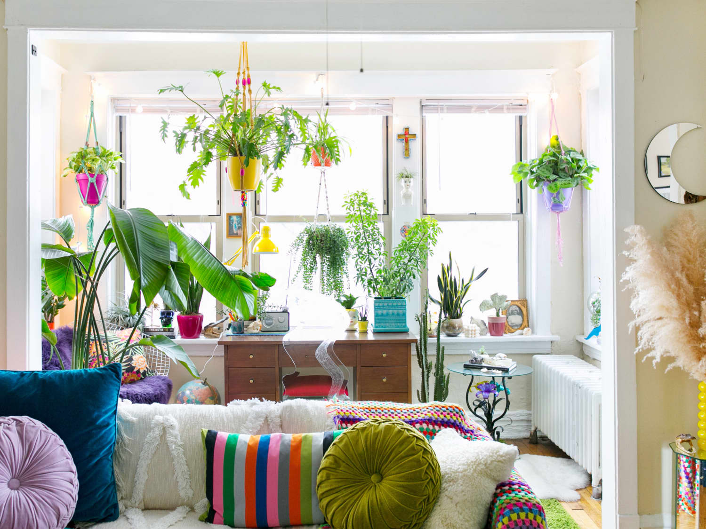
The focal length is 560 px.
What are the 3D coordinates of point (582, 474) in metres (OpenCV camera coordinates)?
(1.38, 1.26, 3.37)

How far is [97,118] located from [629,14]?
353 centimetres

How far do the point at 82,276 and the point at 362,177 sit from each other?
2383 mm

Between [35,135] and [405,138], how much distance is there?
252cm

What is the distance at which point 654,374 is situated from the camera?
2.58m

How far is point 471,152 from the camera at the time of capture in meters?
4.38

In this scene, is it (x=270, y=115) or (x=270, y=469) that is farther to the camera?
(x=270, y=115)

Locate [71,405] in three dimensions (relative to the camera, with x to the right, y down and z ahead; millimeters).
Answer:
(-972, 488, 1942)

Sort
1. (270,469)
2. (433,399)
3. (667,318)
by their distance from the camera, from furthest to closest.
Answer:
(433,399)
(667,318)
(270,469)

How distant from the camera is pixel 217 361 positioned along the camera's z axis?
4.10 m

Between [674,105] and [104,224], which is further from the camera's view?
[104,224]

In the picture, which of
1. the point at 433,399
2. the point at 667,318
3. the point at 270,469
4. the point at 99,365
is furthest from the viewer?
the point at 433,399

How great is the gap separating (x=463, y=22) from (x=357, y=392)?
2.24m

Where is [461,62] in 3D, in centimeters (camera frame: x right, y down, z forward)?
(81, -152, 422)

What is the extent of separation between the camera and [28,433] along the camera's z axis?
5.82 ft

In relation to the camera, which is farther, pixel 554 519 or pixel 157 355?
pixel 157 355

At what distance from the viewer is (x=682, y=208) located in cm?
259

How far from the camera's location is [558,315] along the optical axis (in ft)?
13.8

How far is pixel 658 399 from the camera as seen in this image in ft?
8.45

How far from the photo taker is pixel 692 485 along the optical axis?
2.30 m

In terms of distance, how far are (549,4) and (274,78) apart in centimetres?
217

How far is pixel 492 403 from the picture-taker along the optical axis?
13.6ft

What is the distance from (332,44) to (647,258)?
2820mm
